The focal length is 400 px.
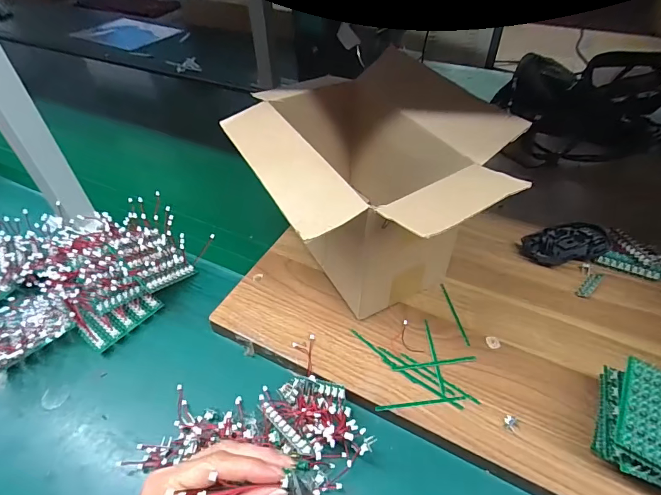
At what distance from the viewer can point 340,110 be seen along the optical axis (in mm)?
547

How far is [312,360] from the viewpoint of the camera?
16.58 inches

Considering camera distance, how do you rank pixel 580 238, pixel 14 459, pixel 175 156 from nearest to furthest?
pixel 14 459, pixel 580 238, pixel 175 156

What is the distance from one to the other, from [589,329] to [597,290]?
0.060 meters

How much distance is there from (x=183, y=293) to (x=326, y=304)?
0.633 ft

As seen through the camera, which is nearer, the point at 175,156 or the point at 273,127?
the point at 273,127

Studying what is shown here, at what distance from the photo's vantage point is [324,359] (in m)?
0.423

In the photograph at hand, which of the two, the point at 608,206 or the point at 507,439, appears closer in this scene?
the point at 507,439

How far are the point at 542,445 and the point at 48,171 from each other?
661mm

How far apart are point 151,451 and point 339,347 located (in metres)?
0.209

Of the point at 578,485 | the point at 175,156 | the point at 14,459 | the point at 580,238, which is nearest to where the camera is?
the point at 578,485

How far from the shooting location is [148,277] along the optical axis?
0.489 metres

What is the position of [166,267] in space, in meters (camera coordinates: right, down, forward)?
(-0.208, 0.026, 0.506)

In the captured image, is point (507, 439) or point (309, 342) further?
point (309, 342)

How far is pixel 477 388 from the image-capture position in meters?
0.397

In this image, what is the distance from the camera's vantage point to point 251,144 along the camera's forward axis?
42.2cm

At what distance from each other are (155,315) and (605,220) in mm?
665

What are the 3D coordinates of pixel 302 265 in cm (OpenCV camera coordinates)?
(-3.6, 2.3, 51.8)

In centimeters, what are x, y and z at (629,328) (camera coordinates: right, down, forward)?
(31.9, 8.6, 42.9)

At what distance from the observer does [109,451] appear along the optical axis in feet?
1.276

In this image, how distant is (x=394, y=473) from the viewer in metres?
0.367

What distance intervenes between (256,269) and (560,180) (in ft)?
1.676

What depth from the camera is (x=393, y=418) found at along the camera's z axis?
383 millimetres
